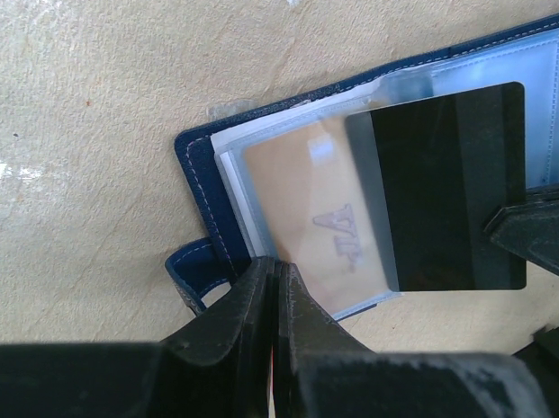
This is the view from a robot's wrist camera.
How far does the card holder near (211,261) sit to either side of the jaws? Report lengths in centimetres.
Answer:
My estimate is 2.4 cm left.
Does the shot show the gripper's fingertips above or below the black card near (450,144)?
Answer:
The gripper's fingertips appear below the black card near (450,144) in the shot.
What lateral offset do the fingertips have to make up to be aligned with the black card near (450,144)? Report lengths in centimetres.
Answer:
6.0 cm right, approximately.
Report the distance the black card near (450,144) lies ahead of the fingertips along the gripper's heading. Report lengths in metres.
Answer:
0.022 m or so.
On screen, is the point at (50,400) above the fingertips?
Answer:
No.
